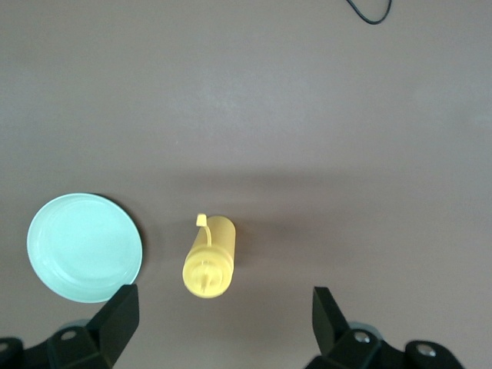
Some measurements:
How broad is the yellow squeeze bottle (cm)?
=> 5.7 cm wide.
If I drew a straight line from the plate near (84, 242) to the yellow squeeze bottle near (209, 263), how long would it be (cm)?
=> Approximately 29.4 cm.
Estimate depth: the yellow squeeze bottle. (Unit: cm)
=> Maybe 36.1 cm.
